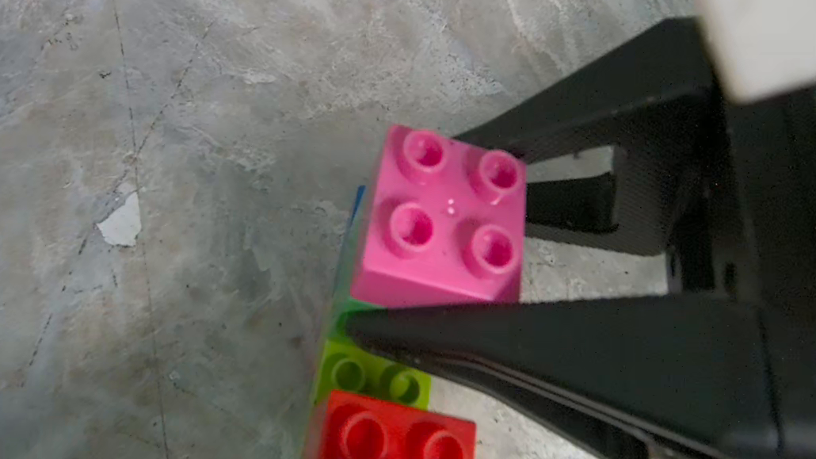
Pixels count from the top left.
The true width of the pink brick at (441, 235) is 32 mm.
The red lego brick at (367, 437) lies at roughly 112 mm from the camera.
